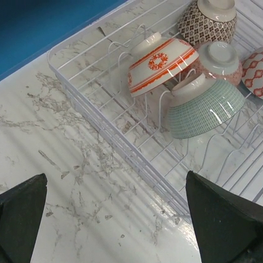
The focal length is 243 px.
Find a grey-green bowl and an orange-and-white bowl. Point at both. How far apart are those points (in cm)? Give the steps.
Grey-green bowl: at (206, 108), depth ≈ 30.0 cm
Orange-and-white bowl: at (160, 65), depth ≈ 31.3 cm
Offset in the image plane ≈ 8.0 cm
Depth offset = 31.3 − 30.0 = 1.3 cm
Straight-line distance = √(offset in the image plane² + depth offset²) = √(8.0² + 1.3²) = 8.1 cm
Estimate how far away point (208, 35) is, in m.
0.439
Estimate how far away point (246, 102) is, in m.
0.454
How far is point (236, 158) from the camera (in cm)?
41.1
